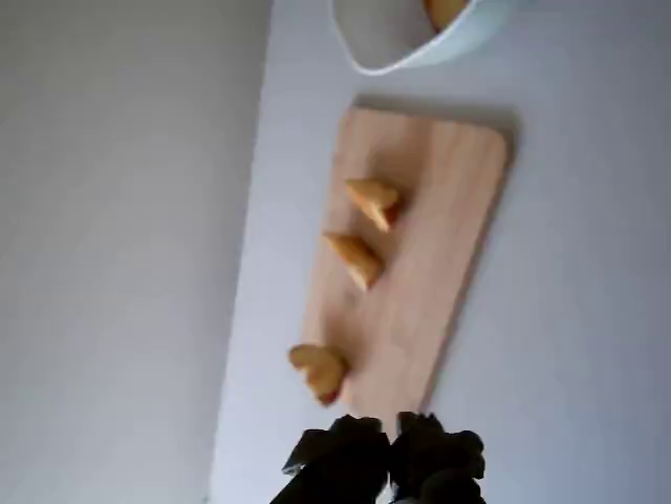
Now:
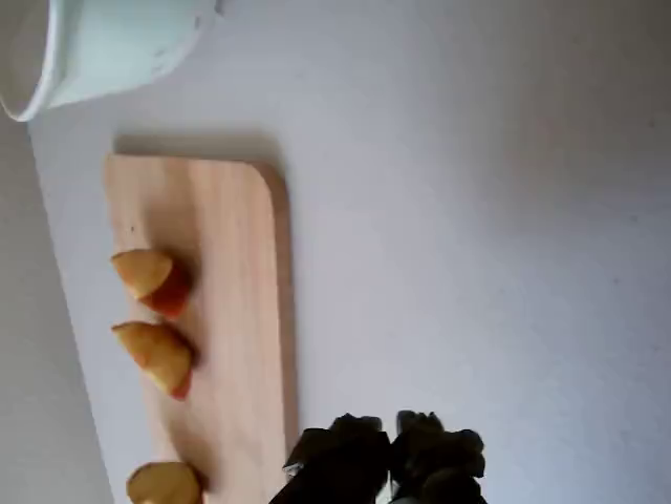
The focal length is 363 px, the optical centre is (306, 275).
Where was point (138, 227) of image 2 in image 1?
[362, 164]
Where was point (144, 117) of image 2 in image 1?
[396, 82]
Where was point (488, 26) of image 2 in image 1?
out of view
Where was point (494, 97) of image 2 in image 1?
out of view
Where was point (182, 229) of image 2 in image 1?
[406, 171]
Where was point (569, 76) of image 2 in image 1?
out of view
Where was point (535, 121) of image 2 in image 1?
out of view
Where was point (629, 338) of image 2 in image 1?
out of view
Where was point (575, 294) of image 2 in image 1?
out of view
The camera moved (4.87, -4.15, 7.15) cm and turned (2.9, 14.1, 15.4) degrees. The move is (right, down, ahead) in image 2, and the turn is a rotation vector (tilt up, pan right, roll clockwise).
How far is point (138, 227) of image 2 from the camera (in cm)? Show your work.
Match in image 1: (362, 164)
Lens distortion: small
Corrected for the turn = (362, 164) rotated by (-2.9, -14.1, -15.4) degrees = (244, 185)
Shift in x = 244 - 138 = 106 px
Pixels from centre = 244 - 306 = -62 px
Depth = (focal length · move right - pixels from centre · move ahead) / shift = (363 · 4.87 - (-62) · 7.15) / 106 = (1767.81 - (-443.3)) / 106 = 2211.11 / 106 = 20.9 cm
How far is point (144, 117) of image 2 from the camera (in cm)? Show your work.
Match in image 1: (396, 82)
Lens distortion: small
Corrected for the turn = (396, 82) rotated by (-2.9, -14.1, -15.4) degrees = (255, 103)
Shift in x = 255 - 144 = 111 px
Pixels from centre = 255 - 306 = -51 px
Depth = (focal length · move right - pixels from centre · move ahead) / shift = (363 · 4.87 - (-51) · 7.15) / 111 = (1767.81 - (-364.65)) / 111 = 2132.46 / 111 = 19.2 cm
